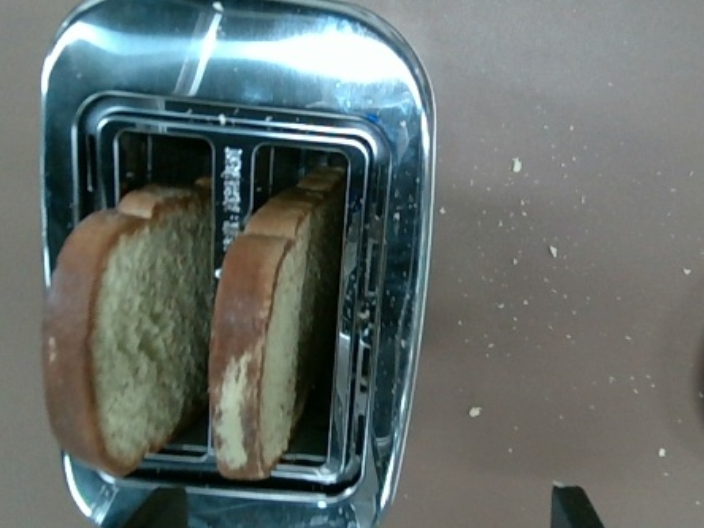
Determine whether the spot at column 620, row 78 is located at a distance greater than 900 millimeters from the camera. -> nope
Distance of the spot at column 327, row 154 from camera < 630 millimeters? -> yep
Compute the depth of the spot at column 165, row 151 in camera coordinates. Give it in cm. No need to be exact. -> 26 centimeters
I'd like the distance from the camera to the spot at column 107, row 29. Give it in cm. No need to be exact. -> 23 centimeters
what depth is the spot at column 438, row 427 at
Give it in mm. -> 464 millimeters
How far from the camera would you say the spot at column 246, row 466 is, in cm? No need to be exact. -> 23 centimeters
